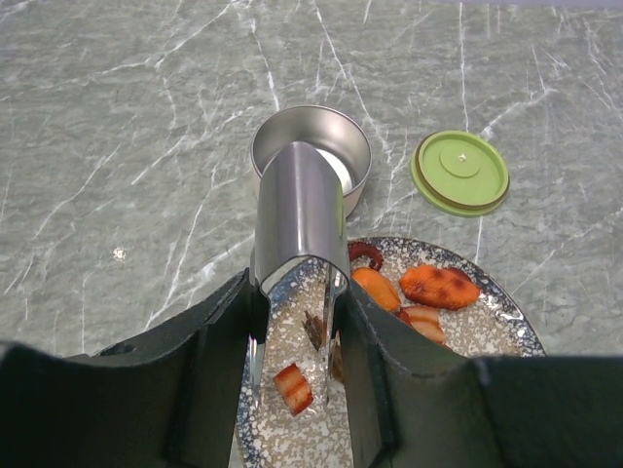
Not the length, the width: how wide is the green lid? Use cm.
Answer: 11 centimetres
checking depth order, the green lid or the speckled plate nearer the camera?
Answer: The speckled plate
